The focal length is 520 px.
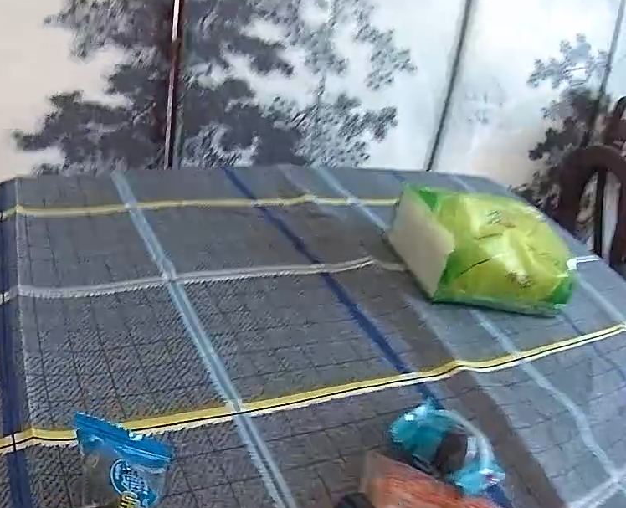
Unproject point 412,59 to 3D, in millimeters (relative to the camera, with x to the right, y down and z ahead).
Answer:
(170, -307, 769)

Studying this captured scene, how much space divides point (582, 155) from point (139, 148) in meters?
0.963

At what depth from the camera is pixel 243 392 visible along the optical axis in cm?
24.3

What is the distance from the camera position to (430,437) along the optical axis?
22.3 cm

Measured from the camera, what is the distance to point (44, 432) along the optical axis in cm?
18.7

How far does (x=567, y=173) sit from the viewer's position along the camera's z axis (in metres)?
1.093

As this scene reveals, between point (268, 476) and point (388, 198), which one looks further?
point (388, 198)

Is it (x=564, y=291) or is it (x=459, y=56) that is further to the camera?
(x=459, y=56)

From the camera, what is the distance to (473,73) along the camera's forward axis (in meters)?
0.861

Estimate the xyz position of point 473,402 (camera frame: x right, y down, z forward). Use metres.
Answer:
(0.094, 0.078, 0.276)

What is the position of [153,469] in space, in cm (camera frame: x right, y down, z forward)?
(-6.0, 8.2, 17.8)

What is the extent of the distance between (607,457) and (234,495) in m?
0.241

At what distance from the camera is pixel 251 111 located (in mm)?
647

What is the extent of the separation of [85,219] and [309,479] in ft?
0.840

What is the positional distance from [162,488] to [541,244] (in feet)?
1.128

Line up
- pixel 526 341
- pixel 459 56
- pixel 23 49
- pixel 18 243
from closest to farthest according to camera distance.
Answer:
1. pixel 18 243
2. pixel 526 341
3. pixel 23 49
4. pixel 459 56

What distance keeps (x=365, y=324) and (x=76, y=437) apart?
0.612 feet

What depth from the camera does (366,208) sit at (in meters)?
0.482

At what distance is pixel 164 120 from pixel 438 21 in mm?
477

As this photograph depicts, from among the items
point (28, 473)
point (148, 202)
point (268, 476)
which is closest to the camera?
point (28, 473)

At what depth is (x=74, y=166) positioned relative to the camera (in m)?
0.551

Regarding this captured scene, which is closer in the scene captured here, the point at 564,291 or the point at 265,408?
the point at 265,408

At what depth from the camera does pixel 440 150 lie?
0.916 m
